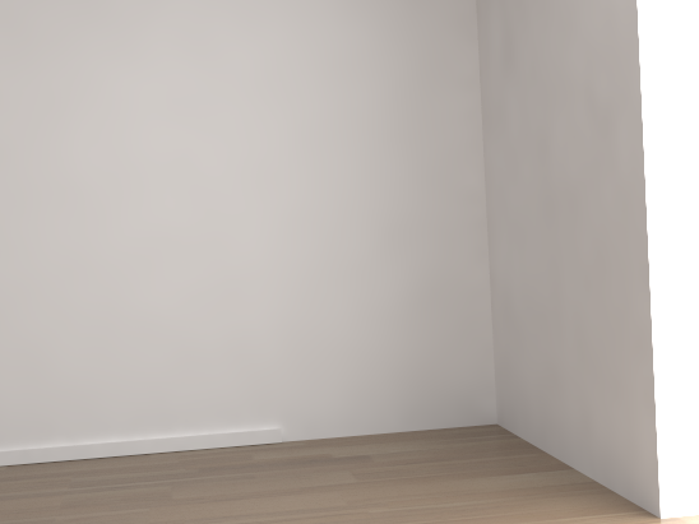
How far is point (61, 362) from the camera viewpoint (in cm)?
489

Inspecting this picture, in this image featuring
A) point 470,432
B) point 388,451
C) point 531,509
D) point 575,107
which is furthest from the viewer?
point 470,432

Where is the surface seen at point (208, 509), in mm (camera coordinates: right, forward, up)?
(-492, 3943, -863)

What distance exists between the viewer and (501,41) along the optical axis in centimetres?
482

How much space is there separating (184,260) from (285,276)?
1.48 ft

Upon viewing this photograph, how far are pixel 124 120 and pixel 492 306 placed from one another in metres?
1.85

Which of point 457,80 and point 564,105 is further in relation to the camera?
point 457,80

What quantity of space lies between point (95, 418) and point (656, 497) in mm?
2468

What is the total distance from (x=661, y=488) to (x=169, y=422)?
227 centimetres

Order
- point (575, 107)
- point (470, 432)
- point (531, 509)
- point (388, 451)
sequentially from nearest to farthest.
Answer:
point (531, 509) → point (575, 107) → point (388, 451) → point (470, 432)

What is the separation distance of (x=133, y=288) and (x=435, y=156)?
1481 mm

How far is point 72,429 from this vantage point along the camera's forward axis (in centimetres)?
491

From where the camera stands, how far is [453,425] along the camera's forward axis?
5.20 metres

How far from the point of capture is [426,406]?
17.0 feet

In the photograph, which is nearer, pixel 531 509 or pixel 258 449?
pixel 531 509

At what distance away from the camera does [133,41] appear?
4897 millimetres

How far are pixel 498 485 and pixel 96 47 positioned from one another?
2504 millimetres

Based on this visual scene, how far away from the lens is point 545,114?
14.3 ft

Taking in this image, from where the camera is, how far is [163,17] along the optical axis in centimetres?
492

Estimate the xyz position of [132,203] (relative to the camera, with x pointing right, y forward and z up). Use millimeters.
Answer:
(-950, 4918, 256)

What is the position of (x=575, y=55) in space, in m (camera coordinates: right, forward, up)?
(0.80, 4.01, 0.73)

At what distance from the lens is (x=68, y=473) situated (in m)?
4.63

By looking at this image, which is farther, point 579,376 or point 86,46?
point 86,46
